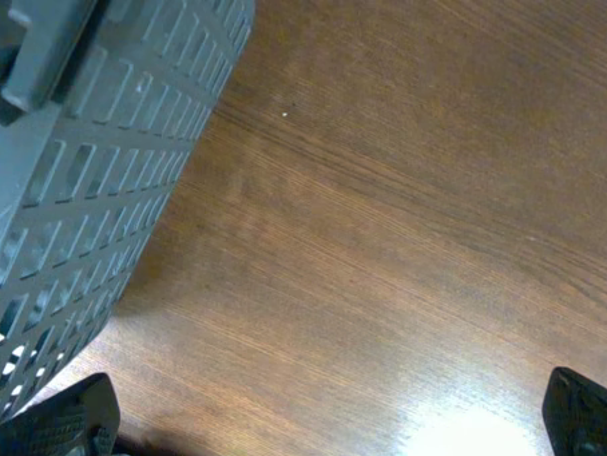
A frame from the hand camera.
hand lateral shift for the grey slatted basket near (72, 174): 11.1 centimeters left.
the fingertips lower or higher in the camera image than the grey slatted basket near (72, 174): Lower.
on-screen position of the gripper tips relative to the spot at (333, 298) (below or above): Below.
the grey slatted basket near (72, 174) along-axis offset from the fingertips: 10.6 centimeters.
